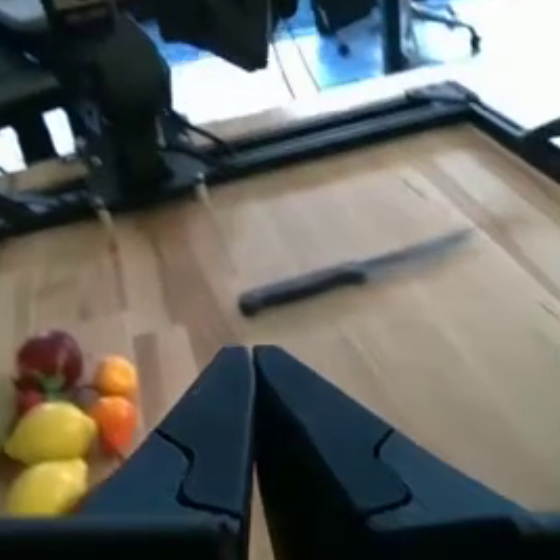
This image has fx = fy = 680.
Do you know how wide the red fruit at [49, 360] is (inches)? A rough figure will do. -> ~2 in
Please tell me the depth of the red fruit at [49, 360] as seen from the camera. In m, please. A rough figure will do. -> ~0.48 m
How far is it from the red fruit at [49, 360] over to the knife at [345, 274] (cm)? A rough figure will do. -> ~24 cm
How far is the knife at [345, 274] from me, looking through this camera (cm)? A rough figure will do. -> ~55 cm
